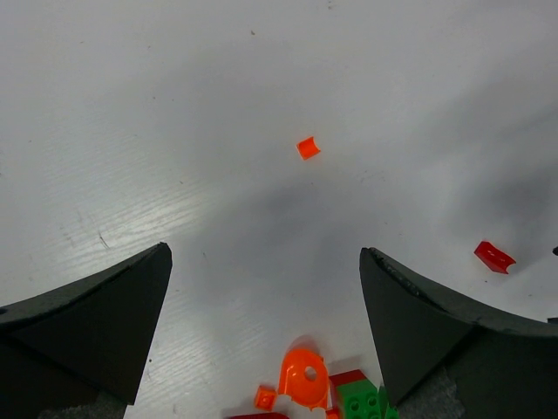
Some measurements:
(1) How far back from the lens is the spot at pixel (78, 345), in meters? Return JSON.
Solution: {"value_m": 0.083}
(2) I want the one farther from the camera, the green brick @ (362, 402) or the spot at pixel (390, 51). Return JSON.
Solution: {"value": "spot at pixel (390, 51)"}
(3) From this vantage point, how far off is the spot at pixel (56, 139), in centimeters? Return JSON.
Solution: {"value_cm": 27.9}
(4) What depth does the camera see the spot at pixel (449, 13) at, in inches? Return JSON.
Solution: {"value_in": 13.8}
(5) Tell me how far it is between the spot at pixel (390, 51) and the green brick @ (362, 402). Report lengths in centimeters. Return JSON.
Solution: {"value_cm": 32.7}
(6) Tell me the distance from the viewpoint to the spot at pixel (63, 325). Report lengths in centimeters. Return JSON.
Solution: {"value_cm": 7.7}
